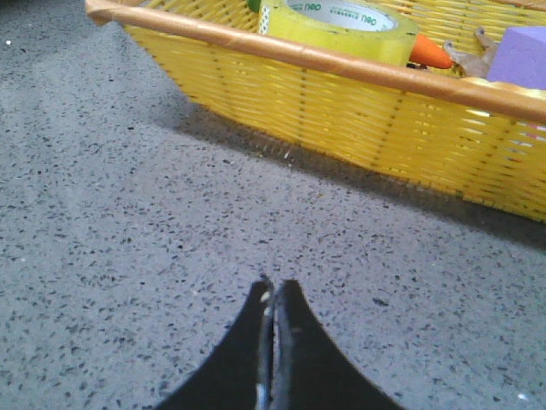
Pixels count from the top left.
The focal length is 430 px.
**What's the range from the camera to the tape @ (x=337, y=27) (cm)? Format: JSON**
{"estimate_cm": 26.4}

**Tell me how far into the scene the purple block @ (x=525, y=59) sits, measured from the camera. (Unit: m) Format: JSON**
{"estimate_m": 0.291}

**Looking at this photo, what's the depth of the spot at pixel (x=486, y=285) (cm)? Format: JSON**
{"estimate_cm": 19.1}

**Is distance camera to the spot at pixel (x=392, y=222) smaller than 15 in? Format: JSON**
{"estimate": true}

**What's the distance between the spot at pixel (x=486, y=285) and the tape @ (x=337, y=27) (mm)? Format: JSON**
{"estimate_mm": 172}

